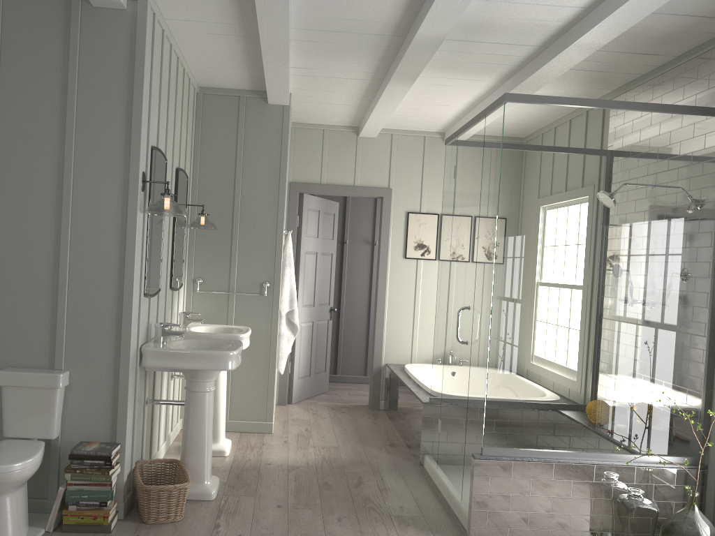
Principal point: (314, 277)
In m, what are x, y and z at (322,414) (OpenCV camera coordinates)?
(0.08, 1.29, 5.82)

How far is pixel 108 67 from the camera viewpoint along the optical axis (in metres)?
3.22

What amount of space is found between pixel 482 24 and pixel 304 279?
3322 mm

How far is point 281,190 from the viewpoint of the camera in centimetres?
502

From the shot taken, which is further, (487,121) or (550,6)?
(487,121)

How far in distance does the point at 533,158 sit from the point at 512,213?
0.31 m

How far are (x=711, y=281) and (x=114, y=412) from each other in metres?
3.25

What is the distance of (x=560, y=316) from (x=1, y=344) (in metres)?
2.94

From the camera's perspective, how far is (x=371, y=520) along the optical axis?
136 inches

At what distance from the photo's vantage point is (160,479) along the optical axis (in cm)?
361

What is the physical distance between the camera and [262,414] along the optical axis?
5073 millimetres

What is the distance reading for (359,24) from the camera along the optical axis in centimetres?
349

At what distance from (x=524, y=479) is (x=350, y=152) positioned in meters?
3.72

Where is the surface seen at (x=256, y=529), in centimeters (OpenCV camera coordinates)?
(-31, 133, 325)

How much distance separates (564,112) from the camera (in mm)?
3233

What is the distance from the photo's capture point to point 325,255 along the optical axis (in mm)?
6593

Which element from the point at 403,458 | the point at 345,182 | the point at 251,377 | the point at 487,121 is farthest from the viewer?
the point at 345,182

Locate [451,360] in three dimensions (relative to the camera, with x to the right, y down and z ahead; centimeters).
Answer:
(88, 53, 396)

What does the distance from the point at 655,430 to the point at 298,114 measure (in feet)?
12.7

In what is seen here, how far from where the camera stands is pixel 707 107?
3.25m

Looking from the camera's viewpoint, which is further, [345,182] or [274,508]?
[345,182]

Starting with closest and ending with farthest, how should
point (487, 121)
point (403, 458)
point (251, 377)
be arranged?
1. point (487, 121)
2. point (403, 458)
3. point (251, 377)

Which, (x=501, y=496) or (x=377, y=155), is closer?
(x=501, y=496)
